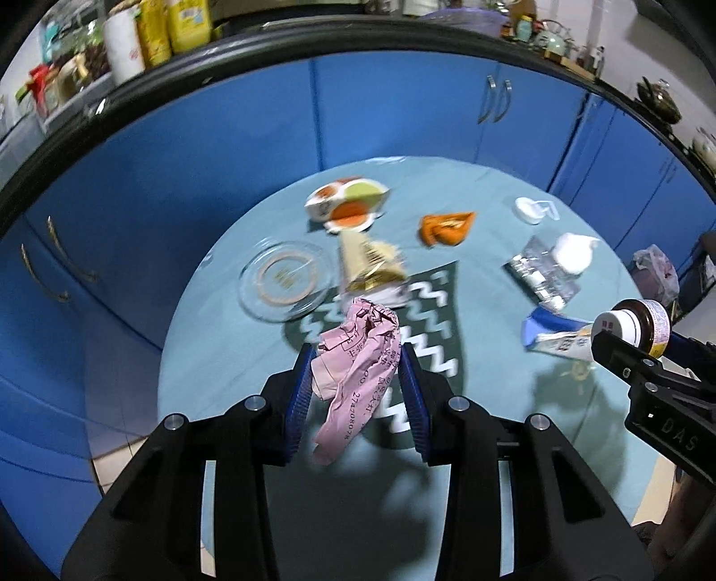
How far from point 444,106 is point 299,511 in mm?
529

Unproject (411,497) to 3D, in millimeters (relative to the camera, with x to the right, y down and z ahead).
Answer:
(36, 136, 140)

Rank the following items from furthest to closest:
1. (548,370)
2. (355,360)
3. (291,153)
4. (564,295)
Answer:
(291,153), (564,295), (548,370), (355,360)

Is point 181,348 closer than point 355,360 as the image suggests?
No

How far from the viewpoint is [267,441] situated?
6.4 cm

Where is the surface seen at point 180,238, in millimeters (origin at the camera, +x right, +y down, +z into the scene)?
(-219, -61, 289)

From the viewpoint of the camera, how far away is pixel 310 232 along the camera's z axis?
26.9 cm

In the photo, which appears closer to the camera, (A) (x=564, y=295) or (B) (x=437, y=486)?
(B) (x=437, y=486)

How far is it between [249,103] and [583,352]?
1.304 feet

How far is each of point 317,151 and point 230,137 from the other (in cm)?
11.7

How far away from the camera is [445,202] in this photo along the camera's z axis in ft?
0.97

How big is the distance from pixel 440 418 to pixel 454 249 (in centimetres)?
21.0

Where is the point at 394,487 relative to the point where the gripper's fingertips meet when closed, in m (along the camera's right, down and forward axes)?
(0.024, 0.095, 0.014)

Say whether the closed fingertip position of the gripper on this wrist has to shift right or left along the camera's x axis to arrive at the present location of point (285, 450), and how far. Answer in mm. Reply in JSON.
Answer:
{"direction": "left", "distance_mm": 19}

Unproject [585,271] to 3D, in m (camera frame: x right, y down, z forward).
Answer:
(0.268, -0.020, 0.243)

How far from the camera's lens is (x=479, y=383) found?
0.602ft

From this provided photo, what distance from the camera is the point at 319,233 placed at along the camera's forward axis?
268 millimetres

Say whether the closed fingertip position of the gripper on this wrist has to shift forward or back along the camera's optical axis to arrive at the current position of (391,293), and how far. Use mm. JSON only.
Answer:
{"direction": "forward", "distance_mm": 82}

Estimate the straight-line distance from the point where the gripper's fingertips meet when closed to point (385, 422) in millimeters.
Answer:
71

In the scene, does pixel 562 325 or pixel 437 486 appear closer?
pixel 437 486

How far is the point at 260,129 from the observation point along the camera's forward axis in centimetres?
25.5

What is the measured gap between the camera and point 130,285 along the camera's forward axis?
0.919 ft

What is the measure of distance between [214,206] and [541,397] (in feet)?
1.27

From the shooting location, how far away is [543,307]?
0.20m

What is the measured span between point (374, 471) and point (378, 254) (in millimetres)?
161

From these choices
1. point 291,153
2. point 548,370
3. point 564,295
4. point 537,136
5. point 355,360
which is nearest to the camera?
point 355,360

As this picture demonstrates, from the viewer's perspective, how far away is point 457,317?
215 millimetres
